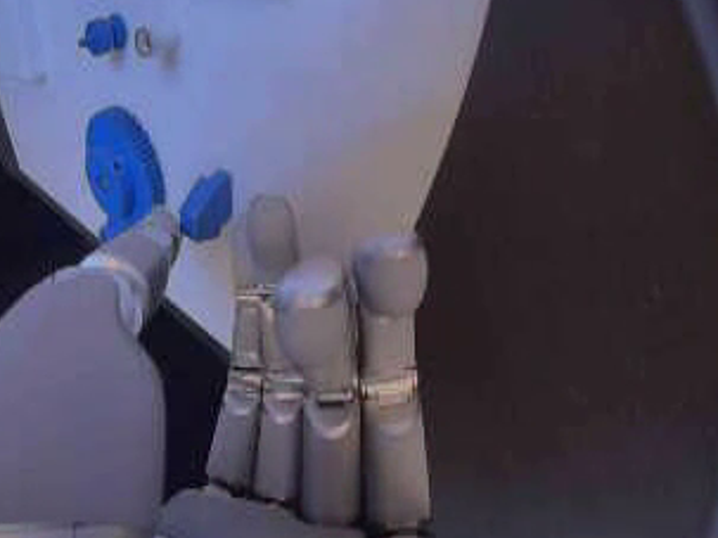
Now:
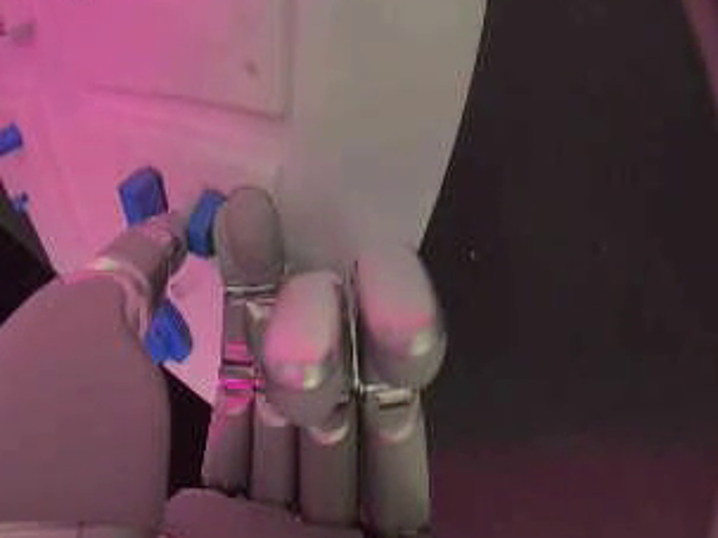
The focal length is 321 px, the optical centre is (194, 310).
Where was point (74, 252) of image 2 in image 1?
[35, 113]
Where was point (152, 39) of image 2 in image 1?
out of view
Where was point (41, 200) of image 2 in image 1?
[4, 40]
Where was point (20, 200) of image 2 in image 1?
out of view
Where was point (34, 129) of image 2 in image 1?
out of view
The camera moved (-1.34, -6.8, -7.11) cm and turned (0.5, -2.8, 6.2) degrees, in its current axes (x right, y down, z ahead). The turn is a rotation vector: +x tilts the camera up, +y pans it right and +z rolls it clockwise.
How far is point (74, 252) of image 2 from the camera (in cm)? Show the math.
Match in image 1: (35, 113)
Lens distortion: too large to triangulate
Depth by eye ≈ 30.6 cm
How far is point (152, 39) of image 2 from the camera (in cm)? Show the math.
Match in image 1: out of view, so can't triangulate
Depth by eye ≈ 9.9 cm
